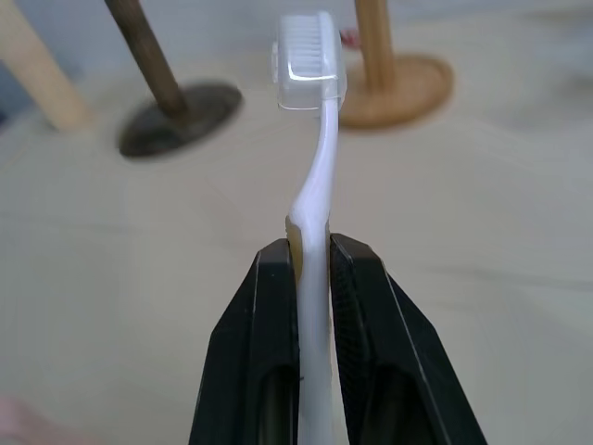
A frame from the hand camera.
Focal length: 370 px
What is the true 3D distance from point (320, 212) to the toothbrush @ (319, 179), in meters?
~0.013 m

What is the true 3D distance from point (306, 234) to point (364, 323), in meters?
~0.033 m

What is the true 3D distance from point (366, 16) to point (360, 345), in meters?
~0.301 m

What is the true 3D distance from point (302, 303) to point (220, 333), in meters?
~0.025 m

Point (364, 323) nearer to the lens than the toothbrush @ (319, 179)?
Yes

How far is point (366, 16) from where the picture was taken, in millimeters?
~292 mm

